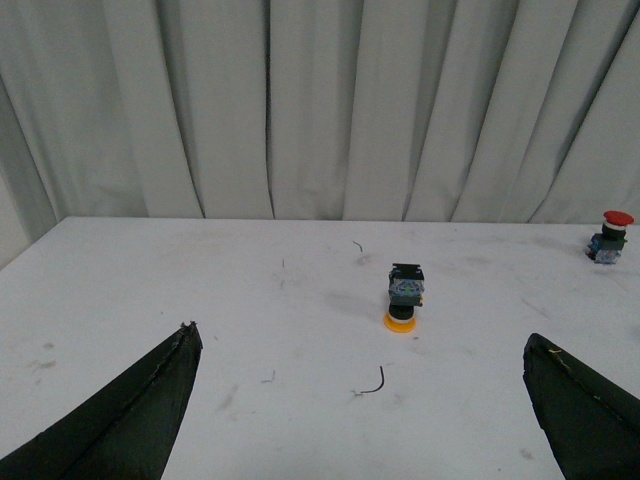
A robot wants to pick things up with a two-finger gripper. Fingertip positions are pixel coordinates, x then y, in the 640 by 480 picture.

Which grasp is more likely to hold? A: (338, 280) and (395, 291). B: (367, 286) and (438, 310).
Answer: B

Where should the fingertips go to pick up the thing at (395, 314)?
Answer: [[374, 298], [433, 290]]

